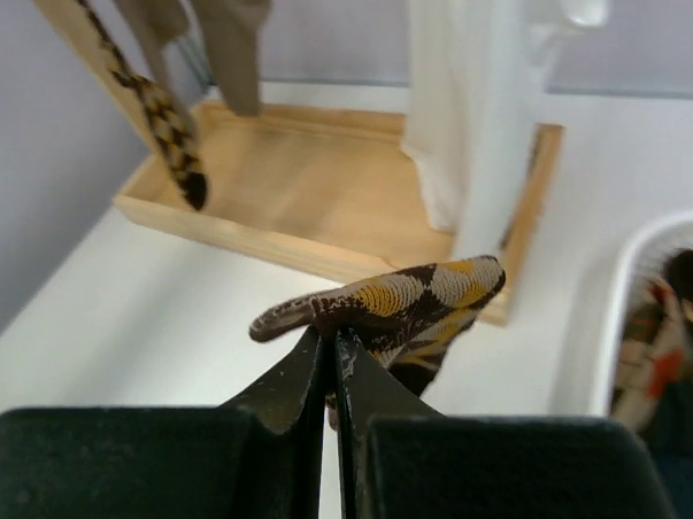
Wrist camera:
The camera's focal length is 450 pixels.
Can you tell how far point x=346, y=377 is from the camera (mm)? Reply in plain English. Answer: Point x=346, y=377 sits 94 mm from the camera.
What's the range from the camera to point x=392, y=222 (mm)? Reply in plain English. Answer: Point x=392, y=222 has a depth from the camera of 550 mm.
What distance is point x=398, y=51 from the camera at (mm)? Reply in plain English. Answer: The depth at point x=398, y=51 is 689 mm.
